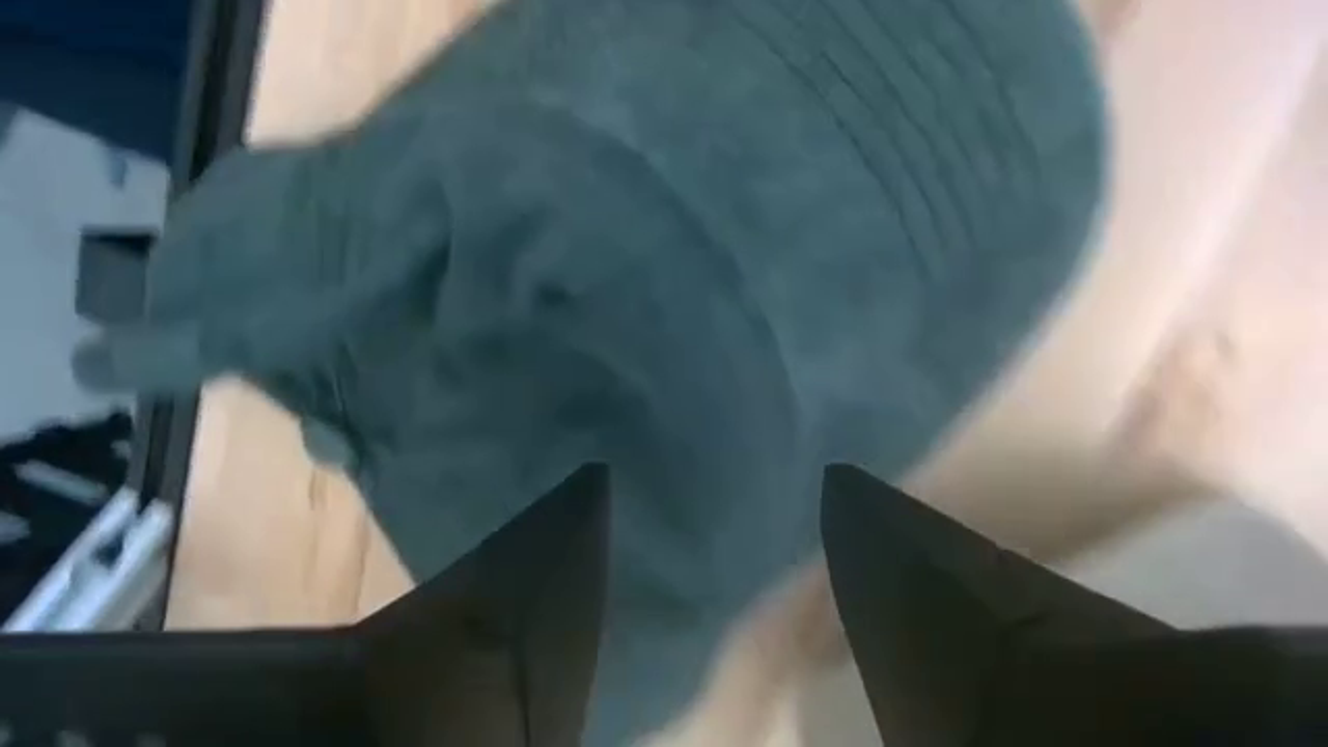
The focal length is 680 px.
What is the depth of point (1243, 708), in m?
0.039
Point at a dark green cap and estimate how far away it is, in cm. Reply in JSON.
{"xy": [685, 270], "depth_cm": 14.3}
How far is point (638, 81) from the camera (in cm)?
14.0
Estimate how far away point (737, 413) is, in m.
0.151
